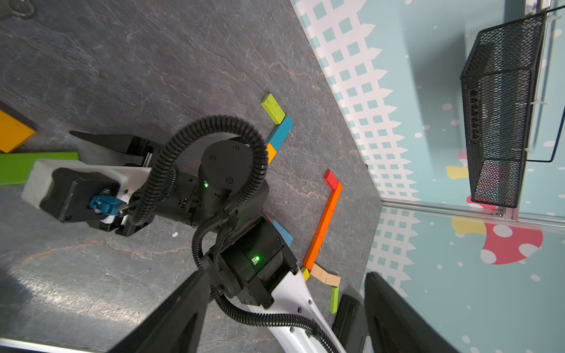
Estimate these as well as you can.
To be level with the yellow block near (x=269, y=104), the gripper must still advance thirty-nine centimetres.
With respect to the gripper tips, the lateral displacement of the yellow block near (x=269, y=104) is three centimetres left.
